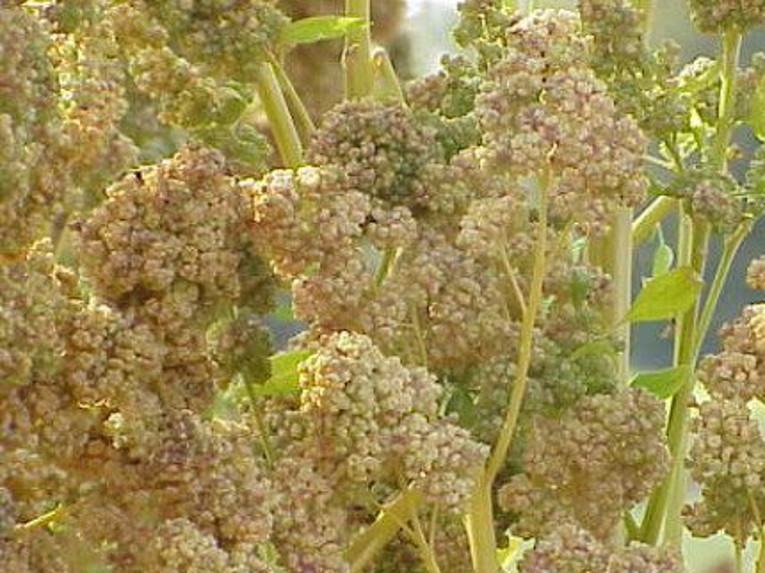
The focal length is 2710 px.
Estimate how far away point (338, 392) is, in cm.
45.8
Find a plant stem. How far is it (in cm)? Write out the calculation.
Pixel: (696, 326)
Opposite edges: (660, 543), (735, 34)
Apparent span = sqrt((735 - 660)**2 + (543 - 34)**2) = 514 px
True span ~ 10.1 cm
Depth = focal length * true span / apparent span = 2710 * 10.1 / 514 = 53.3 cm
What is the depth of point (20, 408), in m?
0.459
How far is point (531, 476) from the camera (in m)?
0.498
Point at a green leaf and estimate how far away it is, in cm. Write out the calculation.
Pixel: (319, 29)
Opposite edges: (280, 36), (362, 20)
Apparent span = sqrt((362 - 280)**2 + (36 - 20)**2) = 84 px
True span ~ 1.5 cm
Depth = focal length * true span / apparent span = 2710 * 1.5 / 84 = 48.4 cm
